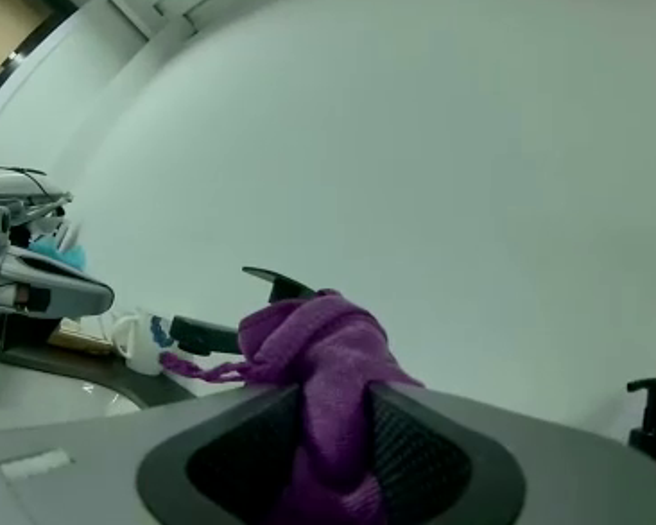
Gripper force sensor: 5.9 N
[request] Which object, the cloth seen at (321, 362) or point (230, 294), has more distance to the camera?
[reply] point (230, 294)
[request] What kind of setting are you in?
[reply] Indoors, facing a plain pale wall
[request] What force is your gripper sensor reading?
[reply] 5.9 N
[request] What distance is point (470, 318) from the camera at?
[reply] about 0.25 m
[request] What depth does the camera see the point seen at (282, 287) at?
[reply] about 0.26 m
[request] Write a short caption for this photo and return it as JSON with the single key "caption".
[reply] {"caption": "A robot gripper with a bunched purple fabric item in front of a pale wall"}
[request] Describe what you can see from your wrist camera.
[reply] A bunched-up purple fabric item with a cord-like strand is between my dark gripper fingers. Behind it is a large, plain, pale wall. On the left there is a white mug with a blue design, along with some grey and white items and something bright blue.
